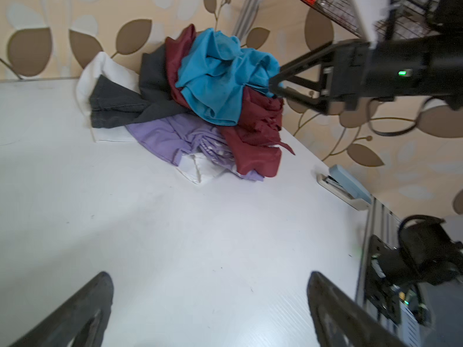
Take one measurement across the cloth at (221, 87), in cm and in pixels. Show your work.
True size: about 18.8 cm
Edges: (205, 120), (241, 49)
Apparent size = sqrt((241 - 205)^2 + (120 - 49)^2) = 80 px
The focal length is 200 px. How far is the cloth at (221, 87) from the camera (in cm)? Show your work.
Depth = focal length * true size / apparent size = 200 * 18.8 / 80 = 47.0 cm
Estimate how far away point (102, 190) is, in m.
0.308
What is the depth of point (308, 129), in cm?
74.3
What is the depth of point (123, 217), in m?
0.295
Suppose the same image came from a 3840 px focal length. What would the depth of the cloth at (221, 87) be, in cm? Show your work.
Depth = focal length * true size / apparent size = 3840 * 18.8 / 80 = 902.4 cm
